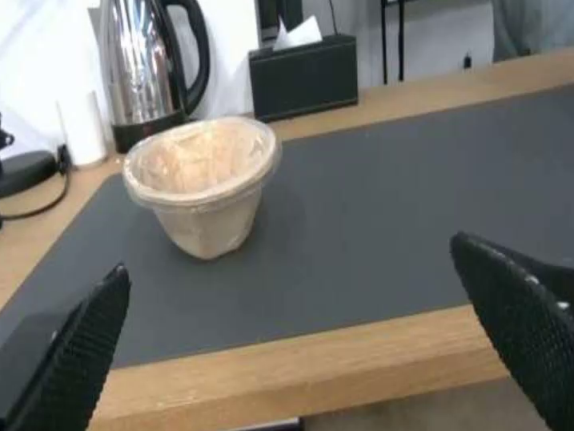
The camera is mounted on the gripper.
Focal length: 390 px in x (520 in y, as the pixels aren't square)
Prompt: Depth estimate for pixel column 356, row 8, please. Reply in plain English.
Response: 271.5cm, roughly.

Prompt: Let me know the depth of pixel column 102, row 263. Reply in plain English.
Response: Its depth is about 37.6cm.

Prompt: Please report the distance between the lens and pixel column 231, row 244. Reply in plain English.
Response: Roughly 35.0cm.

Prompt: Straight-line distance, pixel column 356, row 8 to pixel column 102, row 263? Reply in plain English.
Response: Roughly 265.8cm in a straight line.

